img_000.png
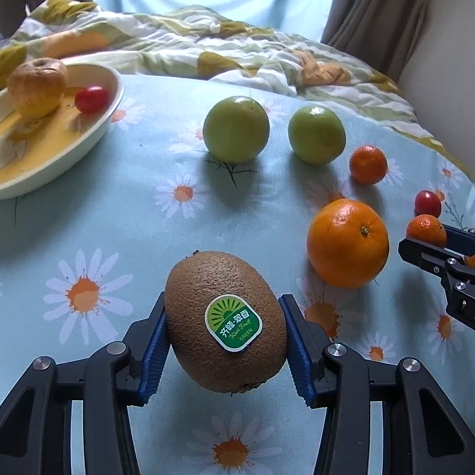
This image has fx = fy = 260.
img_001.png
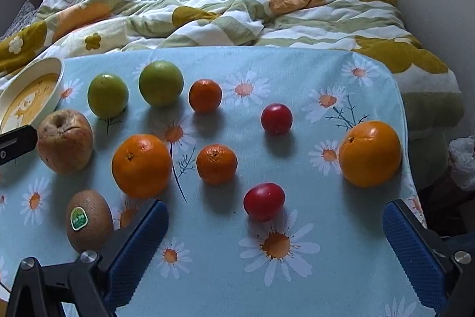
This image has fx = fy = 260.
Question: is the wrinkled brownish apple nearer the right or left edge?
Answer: left

